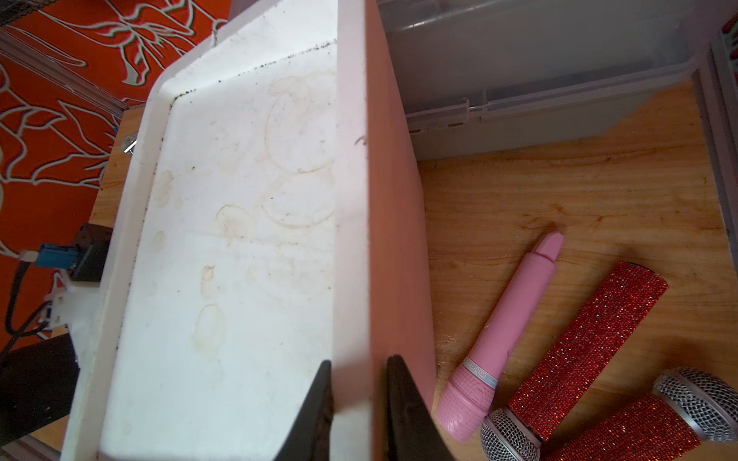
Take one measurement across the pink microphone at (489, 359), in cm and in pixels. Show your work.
True size ≈ 23.5 cm
Edge pixels: (447, 433), (562, 234)
Size in the image = sqrt((562 - 447)^2 + (433 - 234)^2) = 230 px
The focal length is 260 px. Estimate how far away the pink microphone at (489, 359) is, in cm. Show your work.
Distance = focal length * true size / size in the image = 260 * 23.5 / 230 = 26.6 cm
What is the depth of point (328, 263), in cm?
12.4
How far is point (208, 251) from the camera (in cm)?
15.3
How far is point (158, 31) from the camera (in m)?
0.49
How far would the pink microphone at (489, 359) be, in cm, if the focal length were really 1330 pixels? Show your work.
Distance = focal length * true size / size in the image = 1330 * 23.5 / 230 = 135.9 cm
